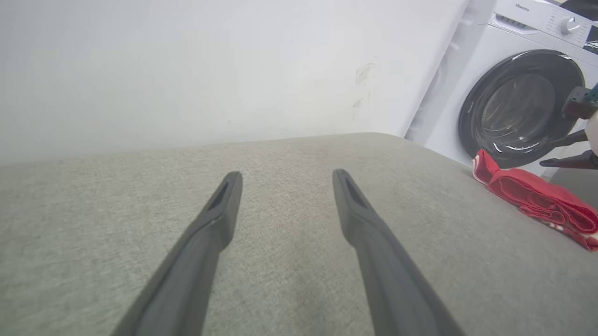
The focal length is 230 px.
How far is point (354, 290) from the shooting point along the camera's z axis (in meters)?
0.144

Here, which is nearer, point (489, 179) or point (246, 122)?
point (489, 179)

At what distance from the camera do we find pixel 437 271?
0.175 meters

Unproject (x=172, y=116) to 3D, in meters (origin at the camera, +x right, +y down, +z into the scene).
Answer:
(-0.221, -0.075, 0.397)

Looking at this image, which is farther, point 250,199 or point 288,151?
point 288,151

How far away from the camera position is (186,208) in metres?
0.178

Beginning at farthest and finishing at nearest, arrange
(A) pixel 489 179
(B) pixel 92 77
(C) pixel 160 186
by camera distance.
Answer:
(A) pixel 489 179 → (B) pixel 92 77 → (C) pixel 160 186

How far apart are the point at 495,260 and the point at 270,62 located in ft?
1.521

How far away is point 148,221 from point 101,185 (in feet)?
0.216

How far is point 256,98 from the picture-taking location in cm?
49.0

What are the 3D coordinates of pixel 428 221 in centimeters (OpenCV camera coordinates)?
(13.5, 6.5, 24.0)

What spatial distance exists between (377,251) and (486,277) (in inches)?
7.36

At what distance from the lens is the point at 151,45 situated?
13.11 inches

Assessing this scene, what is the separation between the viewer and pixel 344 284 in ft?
0.480

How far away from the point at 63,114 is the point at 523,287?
0.553m

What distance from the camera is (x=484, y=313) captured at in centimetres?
15.1

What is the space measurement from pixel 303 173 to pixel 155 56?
0.291 m

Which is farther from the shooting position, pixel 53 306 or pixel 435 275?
pixel 435 275

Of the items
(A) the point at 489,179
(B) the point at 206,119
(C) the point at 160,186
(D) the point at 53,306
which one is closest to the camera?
(D) the point at 53,306

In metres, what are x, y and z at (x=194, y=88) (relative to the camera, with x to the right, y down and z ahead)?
(-0.184, -0.124, 0.400)

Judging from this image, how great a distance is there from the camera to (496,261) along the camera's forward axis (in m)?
0.202

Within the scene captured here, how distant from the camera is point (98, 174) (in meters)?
0.196

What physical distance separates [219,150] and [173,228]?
0.146 m
